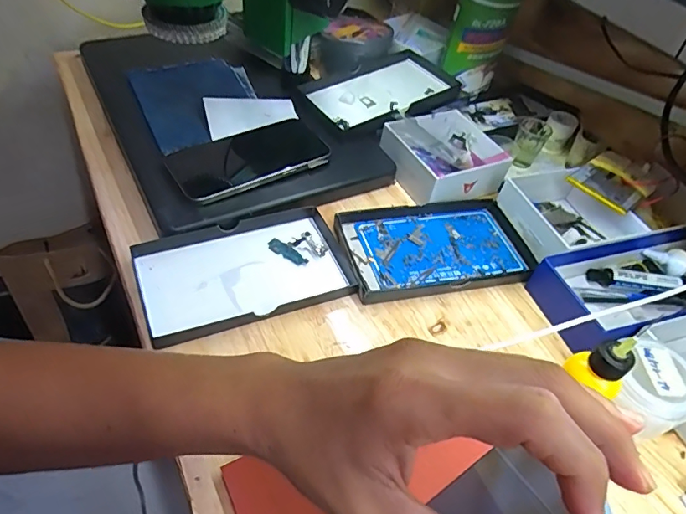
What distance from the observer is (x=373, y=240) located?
46.2 centimetres

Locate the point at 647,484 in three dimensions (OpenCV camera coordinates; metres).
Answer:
(0.107, 0.080, 0.173)

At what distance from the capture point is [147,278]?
408 mm

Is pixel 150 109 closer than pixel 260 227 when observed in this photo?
No

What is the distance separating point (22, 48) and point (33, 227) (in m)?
0.362

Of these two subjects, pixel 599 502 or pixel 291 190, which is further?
pixel 291 190

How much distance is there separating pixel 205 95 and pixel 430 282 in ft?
1.075

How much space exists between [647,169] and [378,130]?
28.1cm

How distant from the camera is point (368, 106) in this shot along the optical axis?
0.585 meters

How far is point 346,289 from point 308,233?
80mm

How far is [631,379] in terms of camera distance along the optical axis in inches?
13.43

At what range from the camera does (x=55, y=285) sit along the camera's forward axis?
2.640ft

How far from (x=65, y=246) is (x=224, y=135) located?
1.576 feet

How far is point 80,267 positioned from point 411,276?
63.8cm

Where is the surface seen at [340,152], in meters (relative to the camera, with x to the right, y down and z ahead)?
(-0.003, -0.111, 0.515)

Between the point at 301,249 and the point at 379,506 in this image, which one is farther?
the point at 301,249

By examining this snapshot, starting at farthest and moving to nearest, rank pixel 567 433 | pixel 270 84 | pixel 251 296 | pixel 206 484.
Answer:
pixel 270 84
pixel 251 296
pixel 206 484
pixel 567 433

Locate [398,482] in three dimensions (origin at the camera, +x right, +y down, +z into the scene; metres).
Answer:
(0.020, 0.084, 0.178)

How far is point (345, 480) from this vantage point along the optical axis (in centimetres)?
17.8

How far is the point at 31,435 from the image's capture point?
0.798ft

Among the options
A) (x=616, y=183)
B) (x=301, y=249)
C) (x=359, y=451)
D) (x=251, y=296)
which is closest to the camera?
(x=359, y=451)

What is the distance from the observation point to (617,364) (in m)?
0.303

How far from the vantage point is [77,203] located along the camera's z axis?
951 mm
